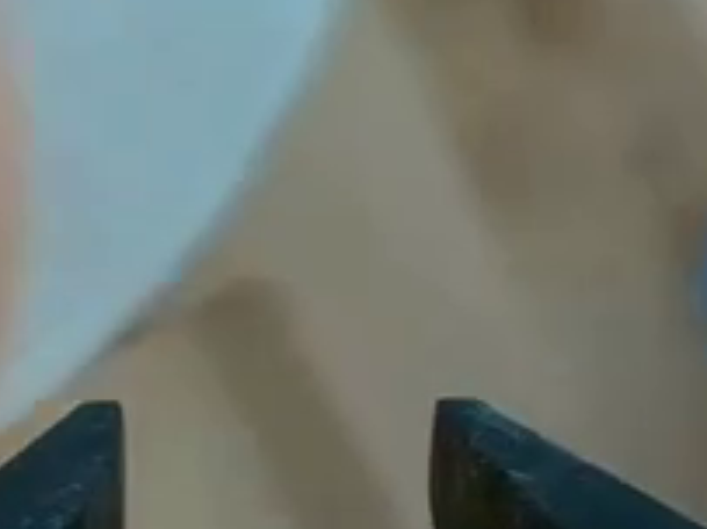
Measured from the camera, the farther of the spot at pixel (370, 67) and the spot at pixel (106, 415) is the spot at pixel (370, 67).
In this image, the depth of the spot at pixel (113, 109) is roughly 22.2 cm.
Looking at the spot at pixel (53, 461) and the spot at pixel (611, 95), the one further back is the spot at pixel (611, 95).
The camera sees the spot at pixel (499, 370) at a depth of 24.8 cm.
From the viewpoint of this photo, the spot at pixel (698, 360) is 25.7 cm away.
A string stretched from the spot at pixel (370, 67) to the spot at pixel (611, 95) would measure 5.2 cm.
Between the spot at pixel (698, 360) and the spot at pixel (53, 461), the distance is 19.5 cm.
